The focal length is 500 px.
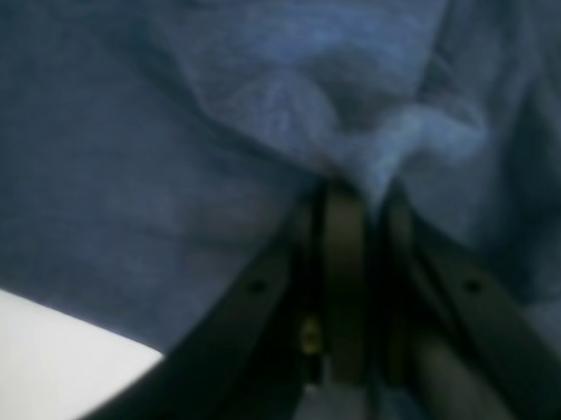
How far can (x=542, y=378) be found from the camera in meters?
0.057

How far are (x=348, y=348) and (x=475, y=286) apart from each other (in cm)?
2.9

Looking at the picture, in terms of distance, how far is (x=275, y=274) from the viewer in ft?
0.291

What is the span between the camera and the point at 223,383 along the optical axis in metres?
0.064

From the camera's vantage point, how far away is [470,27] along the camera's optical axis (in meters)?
0.124

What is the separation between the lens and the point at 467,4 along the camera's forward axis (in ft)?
0.408

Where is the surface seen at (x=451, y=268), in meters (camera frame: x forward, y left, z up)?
(0.084, -0.030, -0.010)

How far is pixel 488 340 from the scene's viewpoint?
6.5 cm

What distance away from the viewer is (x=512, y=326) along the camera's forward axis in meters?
0.068

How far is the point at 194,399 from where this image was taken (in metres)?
0.061

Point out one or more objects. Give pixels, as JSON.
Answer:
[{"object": "T-shirt", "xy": [104, 92]}]

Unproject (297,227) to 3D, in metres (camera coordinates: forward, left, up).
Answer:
(0.103, -0.004, -0.004)
